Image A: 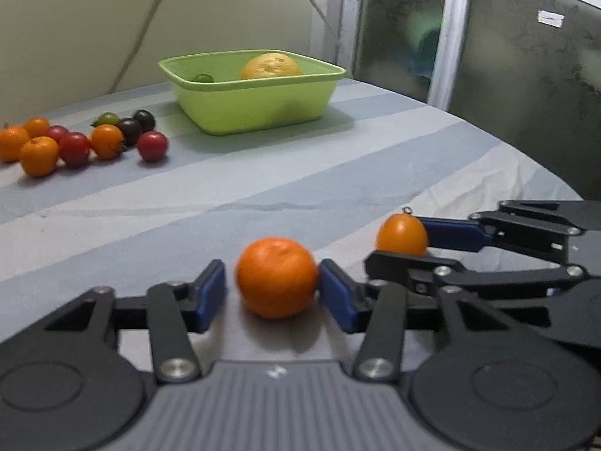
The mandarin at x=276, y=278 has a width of 35 millimetres.
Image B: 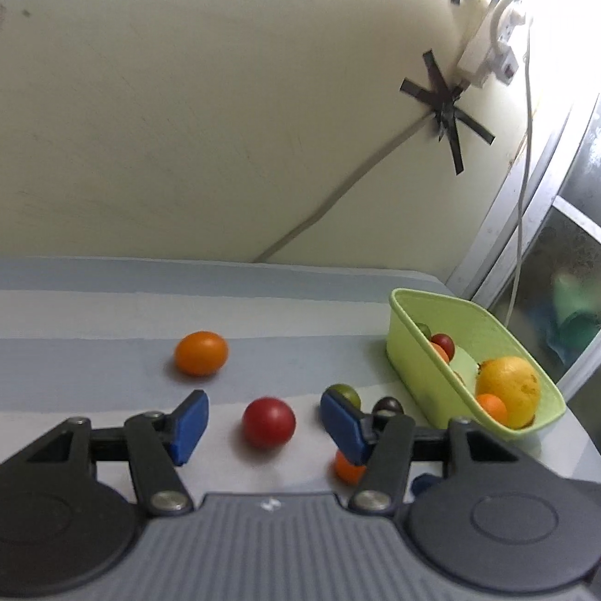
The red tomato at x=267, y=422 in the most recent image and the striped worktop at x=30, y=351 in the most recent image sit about 151 millimetres from each other.
